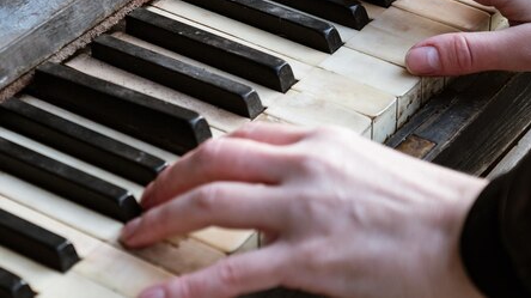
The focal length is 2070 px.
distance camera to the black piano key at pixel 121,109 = 37.6 in
